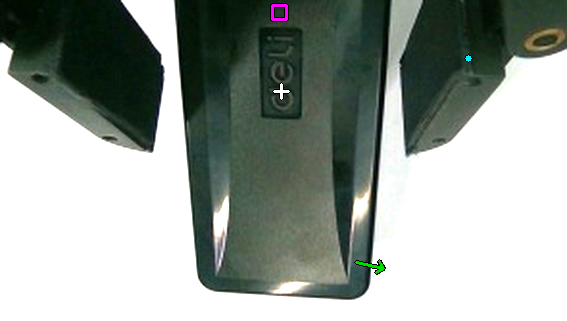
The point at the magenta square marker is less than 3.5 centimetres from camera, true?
no
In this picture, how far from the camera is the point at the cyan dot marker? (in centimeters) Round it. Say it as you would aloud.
six centimetres
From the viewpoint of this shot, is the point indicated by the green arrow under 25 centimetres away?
yes
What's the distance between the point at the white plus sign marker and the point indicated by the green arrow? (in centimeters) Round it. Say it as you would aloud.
eight centimetres
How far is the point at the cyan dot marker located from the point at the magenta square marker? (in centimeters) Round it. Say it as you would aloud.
four centimetres
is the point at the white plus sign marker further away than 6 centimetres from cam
yes
